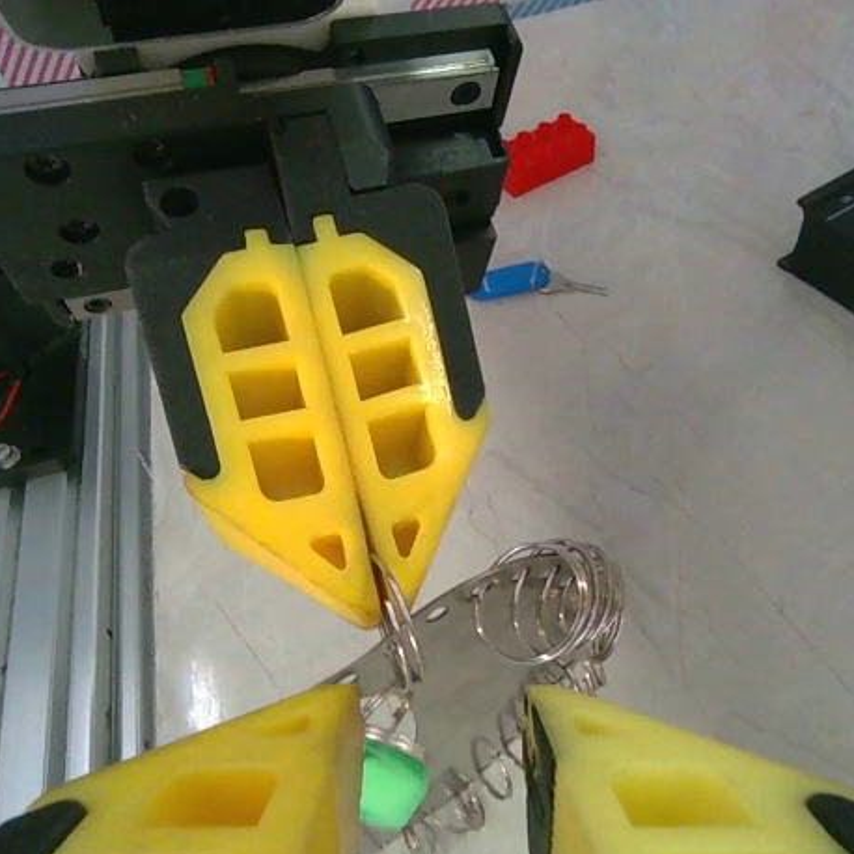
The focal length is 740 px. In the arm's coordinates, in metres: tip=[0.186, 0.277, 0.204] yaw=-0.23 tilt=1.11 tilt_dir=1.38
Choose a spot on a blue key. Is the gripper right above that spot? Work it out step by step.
Blue key: pixel (509, 282)
Where the gripper would land: below the image
Offset right in the image: about 0.028 m
Offset up in the image: about 0.296 m
Image right, in the arm's axes = (cos(yaw), sin(yaw)) = (cos(-0.23), sin(-0.23)) = (0.974, -0.228)
Image up, in the arm's axes = (-sin(yaw), cos(yaw)) = (0.228, 0.974)
Move = offset right * image right + offset up * image up = 0.028 * (0.974, -0.228) + 0.296 * (0.228, 0.974) = (0.095, 0.282) m
Goal = tip + move = (0.186, 0.277) + (0.095, 0.282) = (0.281, 0.559) m
Length of the move = sqrt(0.095^2 + 0.282^2) = 0.298 m
Lined up (within 0.02 m)? 0.298 >= 0.02, so no
